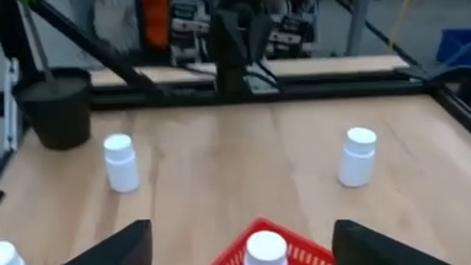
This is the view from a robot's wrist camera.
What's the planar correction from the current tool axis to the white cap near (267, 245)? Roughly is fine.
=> right by 5 centimeters, then down by 13 centimeters
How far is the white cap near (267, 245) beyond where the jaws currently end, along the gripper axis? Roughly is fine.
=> around 21 centimeters
